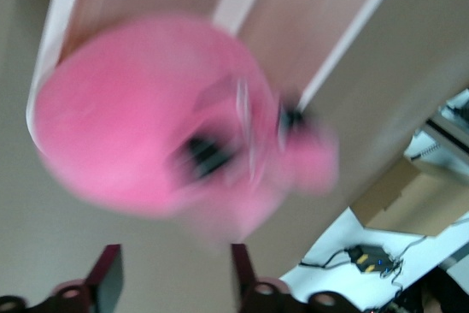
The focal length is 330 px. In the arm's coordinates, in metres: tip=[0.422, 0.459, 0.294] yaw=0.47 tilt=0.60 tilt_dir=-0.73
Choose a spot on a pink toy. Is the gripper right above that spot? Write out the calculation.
Pink toy: pixel (156, 116)
Spot straight below the gripper: (146, 134)
Gap right in the image ≈ 0.009 m
Gap up in the image ≈ 0.010 m
Image right, in the arm's axes = (cos(yaw), sin(yaw)) = (cos(0.47), sin(0.47)) = (0.892, 0.453)
Image up, in the arm's axes = (-sin(yaw), cos(yaw)) = (-0.453, 0.892)
Move = gap right * image right + gap up * image up = 0.009 * (0.892, 0.453) + 0.010 * (-0.453, 0.892) = (0.003, 0.013) m
New position = tip + move = (0.422, 0.459) + (0.003, 0.013) = (0.425, 0.472) m
Distance to move = sqrt(0.003^2 + 0.013^2) = 0.013 m
Lined up (within 0.02 m)? 0.013 < 0.02, so yes
